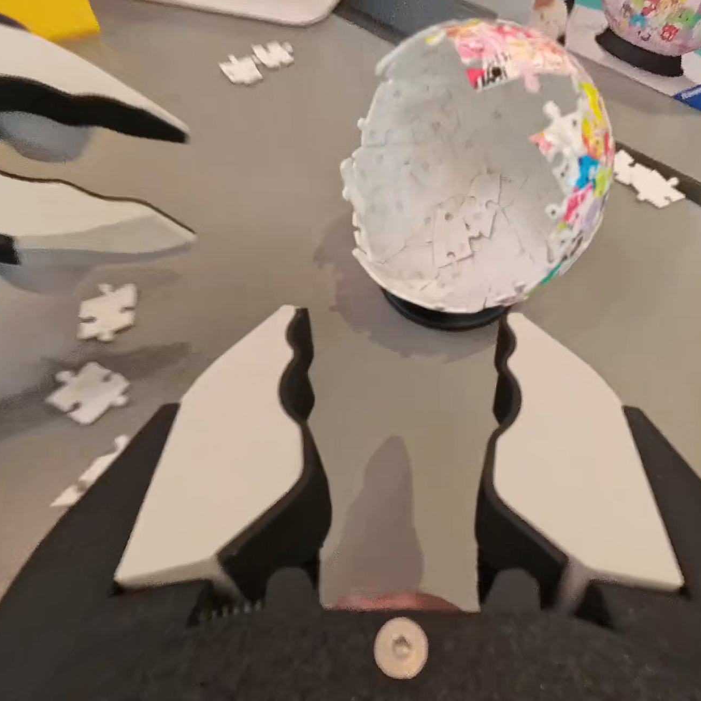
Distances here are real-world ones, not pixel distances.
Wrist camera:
The straight-line distance between point (129, 101) and point (620, 41) is 39.4 cm.
Of point (620, 41) and point (129, 101), the shallower in depth is point (129, 101).
Depth-wise, of point (436, 93) and point (568, 524), the nearer is point (568, 524).
Point (598, 663) has a depth from the camera of 4.5 cm.
Point (278, 531) lies at roughly 6.8 cm from the camera.
The z-distance from the camera to point (174, 528) is 7.0 cm.
The 3D distance between point (598, 663) and point (436, 93) comes to 19.2 cm.
